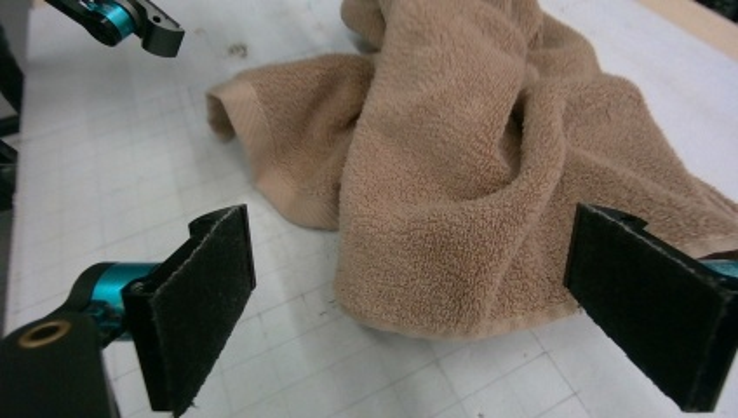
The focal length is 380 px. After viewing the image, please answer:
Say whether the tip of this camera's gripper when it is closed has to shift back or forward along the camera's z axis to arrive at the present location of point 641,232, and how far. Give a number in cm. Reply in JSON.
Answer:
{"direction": "back", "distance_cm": 3.4}

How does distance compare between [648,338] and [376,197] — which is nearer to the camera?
[648,338]

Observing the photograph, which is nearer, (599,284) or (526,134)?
(599,284)

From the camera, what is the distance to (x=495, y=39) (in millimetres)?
191

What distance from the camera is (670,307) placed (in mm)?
69

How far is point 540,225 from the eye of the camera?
0.574 feet

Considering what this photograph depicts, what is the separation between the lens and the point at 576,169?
0.600 ft

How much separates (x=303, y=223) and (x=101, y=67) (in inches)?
9.66

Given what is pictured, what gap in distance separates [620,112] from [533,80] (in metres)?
0.06

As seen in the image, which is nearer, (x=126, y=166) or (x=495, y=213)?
(x=495, y=213)

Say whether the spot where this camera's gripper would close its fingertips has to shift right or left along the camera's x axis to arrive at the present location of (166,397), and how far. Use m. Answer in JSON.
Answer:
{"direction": "left", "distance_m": 0.044}

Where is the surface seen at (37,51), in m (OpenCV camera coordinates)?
(-0.290, -0.138, 0.330)

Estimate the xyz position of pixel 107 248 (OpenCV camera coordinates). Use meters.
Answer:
(-0.151, 0.023, 0.218)

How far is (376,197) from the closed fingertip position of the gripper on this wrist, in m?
0.06

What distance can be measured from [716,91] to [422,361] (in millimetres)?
283

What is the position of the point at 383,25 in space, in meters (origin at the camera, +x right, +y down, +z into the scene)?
(0.010, -0.123, 0.253)

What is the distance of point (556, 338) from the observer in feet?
0.59

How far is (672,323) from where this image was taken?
0.07 meters

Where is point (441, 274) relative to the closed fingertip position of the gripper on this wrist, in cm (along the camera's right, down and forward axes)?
(2.1, 2.0, 4.0)

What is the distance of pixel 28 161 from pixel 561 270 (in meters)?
0.34

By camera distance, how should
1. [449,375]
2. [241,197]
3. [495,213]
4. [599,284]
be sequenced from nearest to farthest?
[599,284], [495,213], [449,375], [241,197]

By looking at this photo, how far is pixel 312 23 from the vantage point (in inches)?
13.16

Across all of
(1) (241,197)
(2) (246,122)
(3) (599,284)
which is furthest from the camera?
(1) (241,197)

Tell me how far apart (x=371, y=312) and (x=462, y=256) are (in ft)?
0.14

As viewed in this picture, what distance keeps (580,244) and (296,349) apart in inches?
5.40

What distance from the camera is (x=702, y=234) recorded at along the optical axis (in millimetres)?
149

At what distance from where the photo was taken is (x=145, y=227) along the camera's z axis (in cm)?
22.4
